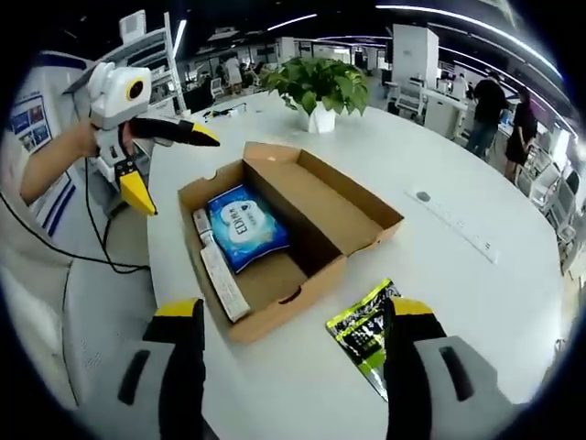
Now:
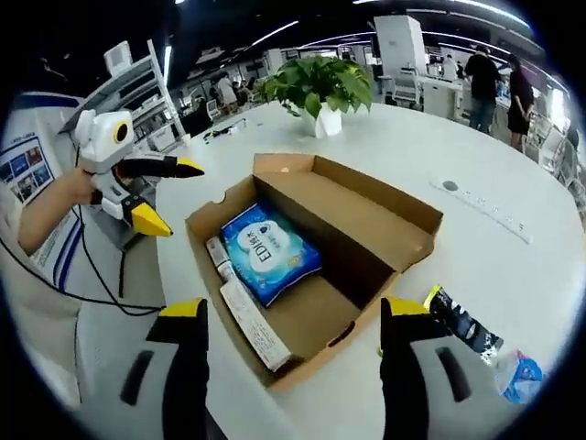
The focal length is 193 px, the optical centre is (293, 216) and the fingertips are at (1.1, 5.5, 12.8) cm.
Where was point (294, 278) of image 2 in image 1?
[263, 250]
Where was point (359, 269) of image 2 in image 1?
[316, 250]
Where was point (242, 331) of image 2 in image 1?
[213, 286]
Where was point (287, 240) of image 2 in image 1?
[262, 219]
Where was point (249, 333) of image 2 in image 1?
[219, 288]
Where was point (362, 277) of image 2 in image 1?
[317, 257]
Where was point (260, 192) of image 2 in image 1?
[247, 175]
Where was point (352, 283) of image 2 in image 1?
[309, 261]
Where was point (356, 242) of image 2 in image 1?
[317, 227]
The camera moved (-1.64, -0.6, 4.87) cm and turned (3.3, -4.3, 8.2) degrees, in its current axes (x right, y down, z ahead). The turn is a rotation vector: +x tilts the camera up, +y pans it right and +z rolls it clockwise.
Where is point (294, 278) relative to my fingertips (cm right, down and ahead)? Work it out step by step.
Same point in image 1: (263, 250)
Lens distortion: too large to triangulate
Depth ≈ 24.7 cm
Right of the camera ≈ 0.2 cm
Down from the camera ≈ 8.1 cm
From the fingertips = (right, down, depth) - fingertips = (0.2, 8.1, 24.7) - (1.1, 5.5, 12.8) = (-0.9, 2.6, 11.9) cm
Would the fingertips close on that exact spot? no
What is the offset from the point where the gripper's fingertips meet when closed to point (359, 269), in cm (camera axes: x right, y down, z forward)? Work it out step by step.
Same point in image 1: (316, 250)
Lens distortion: too large to triangulate
Depth ≈ 20.4 cm
Right of the camera ≈ 7.5 cm
Down from the camera ≈ 6.0 cm
From the fingertips = (right, down, depth) - fingertips = (7.5, 6.0, 20.4) - (1.1, 5.5, 12.8) = (6.4, 0.5, 7.6) cm
Would the fingertips close on that exact spot? no
